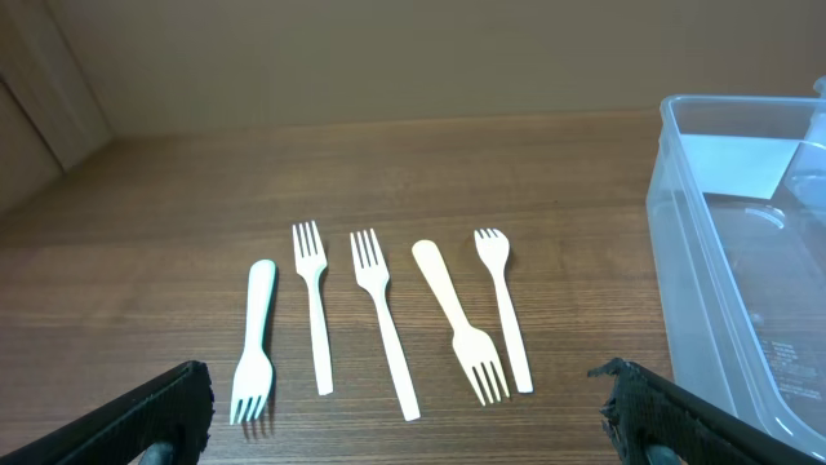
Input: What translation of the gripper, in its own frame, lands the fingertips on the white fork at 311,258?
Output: Left: 92 millimetres / down: 113 millimetres / forward: 255 millimetres.
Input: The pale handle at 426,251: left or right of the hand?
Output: Right.
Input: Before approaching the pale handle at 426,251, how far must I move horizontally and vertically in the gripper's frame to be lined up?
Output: Right: 11 millimetres / down: 105 millimetres.
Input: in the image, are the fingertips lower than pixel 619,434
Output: No.
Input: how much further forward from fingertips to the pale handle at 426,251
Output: 255 millimetres.
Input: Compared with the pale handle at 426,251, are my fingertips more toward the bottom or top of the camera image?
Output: Bottom.
